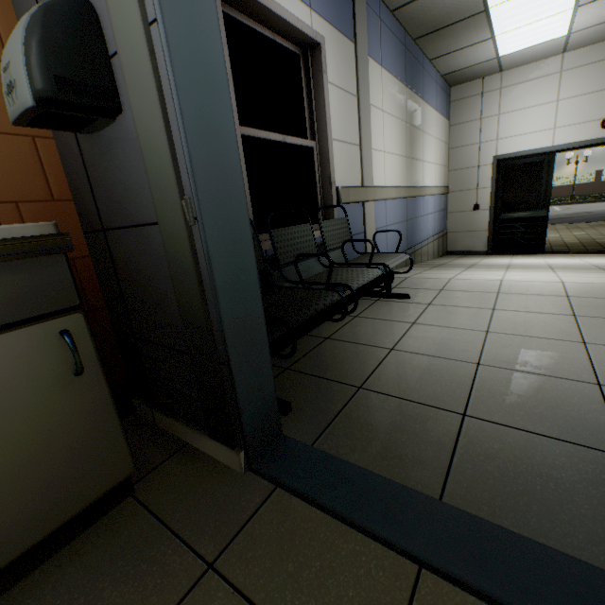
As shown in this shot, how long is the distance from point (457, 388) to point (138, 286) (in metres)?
1.57

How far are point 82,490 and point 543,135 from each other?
889 centimetres

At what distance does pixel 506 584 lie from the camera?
28.7 inches

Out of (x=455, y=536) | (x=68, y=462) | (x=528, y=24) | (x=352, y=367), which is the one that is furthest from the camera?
(x=528, y=24)

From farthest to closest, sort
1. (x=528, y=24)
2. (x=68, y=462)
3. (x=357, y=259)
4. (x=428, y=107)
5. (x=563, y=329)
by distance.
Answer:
(x=428, y=107)
(x=528, y=24)
(x=357, y=259)
(x=563, y=329)
(x=68, y=462)

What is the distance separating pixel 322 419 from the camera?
1.42 meters

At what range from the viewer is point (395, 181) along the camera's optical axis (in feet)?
15.2

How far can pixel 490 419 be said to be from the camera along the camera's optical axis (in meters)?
1.30

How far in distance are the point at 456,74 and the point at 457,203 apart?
8.90 ft

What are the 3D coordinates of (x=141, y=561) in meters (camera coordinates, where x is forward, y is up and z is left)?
(0.90, -0.77, 0.48)

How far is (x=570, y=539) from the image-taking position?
2.72 ft

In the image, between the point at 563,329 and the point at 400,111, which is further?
the point at 400,111

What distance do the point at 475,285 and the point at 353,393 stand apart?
2.30 meters

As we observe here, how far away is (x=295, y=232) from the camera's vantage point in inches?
93.0

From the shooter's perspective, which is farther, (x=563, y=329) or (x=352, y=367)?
(x=563, y=329)

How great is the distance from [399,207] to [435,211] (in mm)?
2475

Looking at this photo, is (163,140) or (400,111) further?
(400,111)

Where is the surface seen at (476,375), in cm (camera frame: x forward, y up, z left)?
(162, -39, -93)

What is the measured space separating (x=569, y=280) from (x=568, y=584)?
326 centimetres

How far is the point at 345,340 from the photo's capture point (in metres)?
2.22

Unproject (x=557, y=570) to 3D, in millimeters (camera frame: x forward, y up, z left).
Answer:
(744, -659, -627)

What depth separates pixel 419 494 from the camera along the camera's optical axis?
974mm

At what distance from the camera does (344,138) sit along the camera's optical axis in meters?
3.27
